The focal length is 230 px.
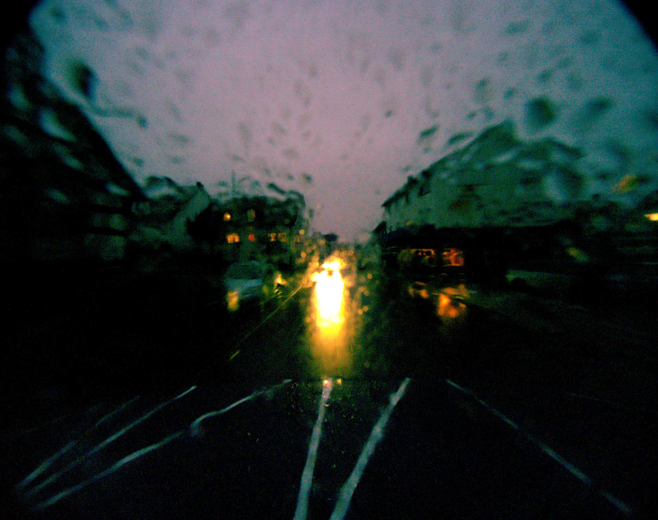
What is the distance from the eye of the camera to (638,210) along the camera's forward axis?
153 ft

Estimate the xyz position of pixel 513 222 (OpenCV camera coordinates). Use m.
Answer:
(15.52, -3.44, 19.62)

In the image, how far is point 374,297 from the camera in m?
9.58

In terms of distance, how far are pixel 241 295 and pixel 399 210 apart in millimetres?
28121

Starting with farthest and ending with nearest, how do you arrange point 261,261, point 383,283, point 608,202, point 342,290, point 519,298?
1. point 608,202
2. point 261,261
3. point 383,283
4. point 342,290
5. point 519,298

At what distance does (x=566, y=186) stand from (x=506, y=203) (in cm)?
464

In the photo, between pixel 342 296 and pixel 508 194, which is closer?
pixel 342 296

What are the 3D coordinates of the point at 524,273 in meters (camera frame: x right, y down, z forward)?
(8.59, 0.49, 10.21)

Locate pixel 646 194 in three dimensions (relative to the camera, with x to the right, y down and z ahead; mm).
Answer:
(63947, -13800, 46760)

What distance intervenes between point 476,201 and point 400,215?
1061 centimetres

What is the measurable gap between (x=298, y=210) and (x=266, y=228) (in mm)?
5246

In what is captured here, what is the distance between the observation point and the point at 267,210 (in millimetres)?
34964

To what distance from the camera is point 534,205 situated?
1945cm

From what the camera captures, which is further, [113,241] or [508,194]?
[508,194]

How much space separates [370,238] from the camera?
61.1m

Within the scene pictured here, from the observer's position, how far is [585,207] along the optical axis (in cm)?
4069

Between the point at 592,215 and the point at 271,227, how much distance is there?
53114 mm

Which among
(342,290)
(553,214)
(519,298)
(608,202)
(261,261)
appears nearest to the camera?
(519,298)

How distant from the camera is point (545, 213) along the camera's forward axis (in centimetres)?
1937

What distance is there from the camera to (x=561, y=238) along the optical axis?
19.1m

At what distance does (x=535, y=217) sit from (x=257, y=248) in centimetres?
3100

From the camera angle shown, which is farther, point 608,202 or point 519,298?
point 608,202

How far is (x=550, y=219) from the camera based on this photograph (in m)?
19.1
